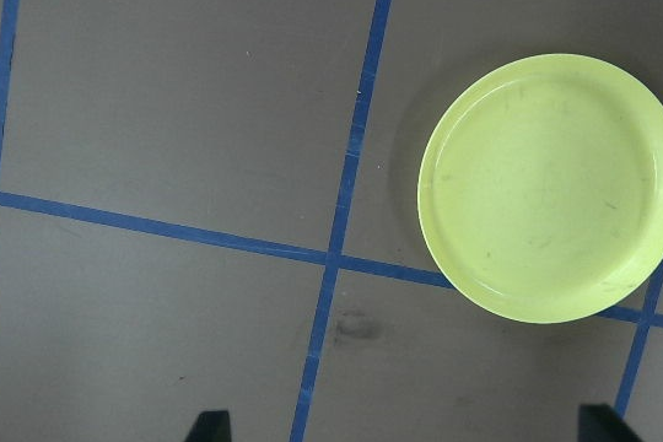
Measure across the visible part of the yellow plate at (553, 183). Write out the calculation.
Real span ≈ 18.5 cm
Edges: (493, 71), (610, 305)
Span in pixels = √((610 − 493)² + (305 − 71)²) = 262 px
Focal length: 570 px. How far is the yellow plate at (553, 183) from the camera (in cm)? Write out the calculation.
Depth = focal length × real span / span in pixels = 570 × 18.5 / 262 = 40.2 cm
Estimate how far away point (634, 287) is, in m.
0.401
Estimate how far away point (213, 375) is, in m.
0.421
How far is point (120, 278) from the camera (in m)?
0.407
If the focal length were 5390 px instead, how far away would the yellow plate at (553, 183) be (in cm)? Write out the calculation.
Depth = focal length × real span / span in pixels = 5390 × 18.5 / 262 = 380.6 cm
